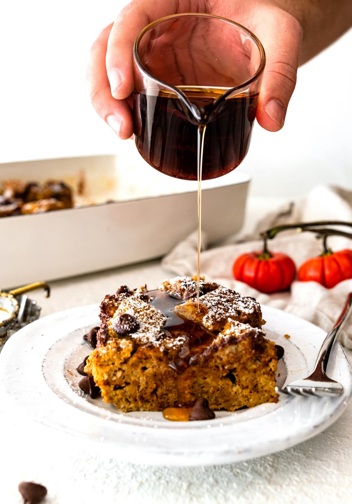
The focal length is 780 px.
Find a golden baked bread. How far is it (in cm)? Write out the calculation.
Location: (183, 348)
Edges: (96, 343), (275, 354)
Apparent span = √((275 − 96)² + (354 − 343)²) = 179 px
Physical span ≈ 8.2 cm
Depth = focal length × physical span / apparent span = 780 × 8.2 / 179 = 35.7 cm
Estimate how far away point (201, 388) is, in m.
0.358
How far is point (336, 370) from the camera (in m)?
0.364
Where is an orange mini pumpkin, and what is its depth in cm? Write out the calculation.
Location: (265, 270)
Edges: (232, 267), (295, 274)
Apparent span = √((295 − 232)² + (274 − 267)²) = 63 px
Physical span ≈ 4.4 cm
Depth = focal length × physical span / apparent span = 780 × 4.4 / 63 = 54.5 cm
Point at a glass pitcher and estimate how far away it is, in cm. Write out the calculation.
Location: (195, 94)
Edges: (187, 178), (202, 15)
Apparent span = √((202 − 187)² + (178 − 15)²) = 164 px
Physical span ≈ 7.9 cm
Depth = focal length × physical span / apparent span = 780 × 7.9 / 164 = 37.6 cm
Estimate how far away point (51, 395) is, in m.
0.349
